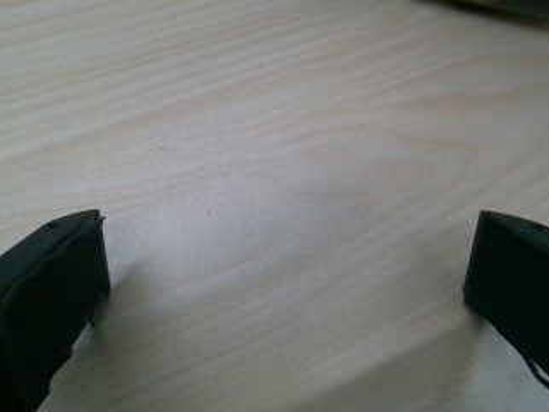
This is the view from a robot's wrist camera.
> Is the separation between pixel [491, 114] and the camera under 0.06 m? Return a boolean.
false
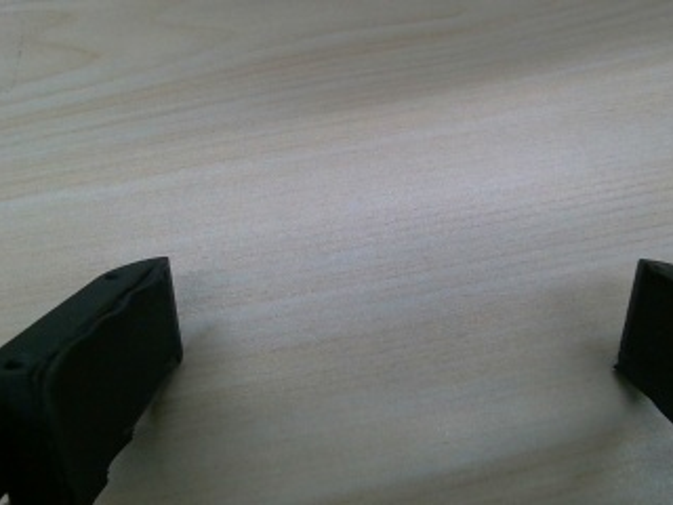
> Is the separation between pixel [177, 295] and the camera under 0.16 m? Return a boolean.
true
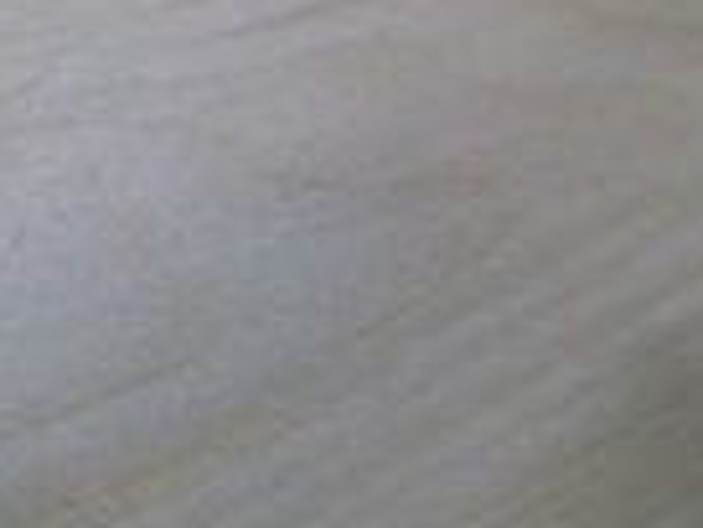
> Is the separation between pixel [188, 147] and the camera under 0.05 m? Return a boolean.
false
